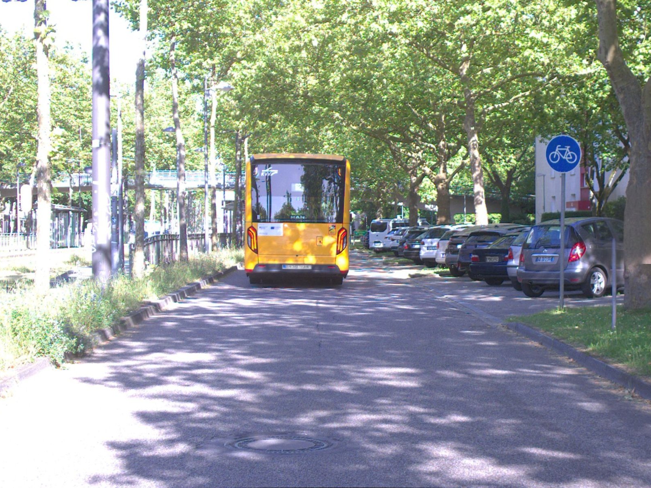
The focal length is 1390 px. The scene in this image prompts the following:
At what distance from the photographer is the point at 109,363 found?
14.6 metres

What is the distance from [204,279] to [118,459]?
2403 centimetres

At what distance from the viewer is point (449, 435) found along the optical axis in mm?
9877

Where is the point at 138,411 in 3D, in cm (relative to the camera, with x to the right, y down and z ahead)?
(-149, 133, 1110)

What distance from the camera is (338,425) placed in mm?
10320

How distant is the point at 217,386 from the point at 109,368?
5.94ft

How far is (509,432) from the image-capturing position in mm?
10194

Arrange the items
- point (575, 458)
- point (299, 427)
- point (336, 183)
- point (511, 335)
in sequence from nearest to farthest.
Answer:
point (575, 458) → point (299, 427) → point (511, 335) → point (336, 183)

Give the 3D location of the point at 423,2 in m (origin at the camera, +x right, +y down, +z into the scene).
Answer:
(2.87, -7.05, 40.84)

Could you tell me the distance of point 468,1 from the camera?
4084 centimetres

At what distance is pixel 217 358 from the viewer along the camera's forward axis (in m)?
15.3

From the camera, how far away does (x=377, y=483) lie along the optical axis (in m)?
8.13

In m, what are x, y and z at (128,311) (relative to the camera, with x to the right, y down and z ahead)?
(-2.62, 0.90, 18.60)

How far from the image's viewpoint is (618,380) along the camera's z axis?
43.6 feet

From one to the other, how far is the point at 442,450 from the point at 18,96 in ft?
194

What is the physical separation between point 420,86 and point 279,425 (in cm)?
4678

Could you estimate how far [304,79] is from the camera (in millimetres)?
56211

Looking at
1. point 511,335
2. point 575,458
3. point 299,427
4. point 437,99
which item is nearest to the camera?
point 575,458

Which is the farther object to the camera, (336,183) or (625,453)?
(336,183)

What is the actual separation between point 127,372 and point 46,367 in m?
0.79

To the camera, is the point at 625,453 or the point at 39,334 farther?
the point at 39,334

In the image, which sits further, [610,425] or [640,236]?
[640,236]

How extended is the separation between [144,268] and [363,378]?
52.4ft
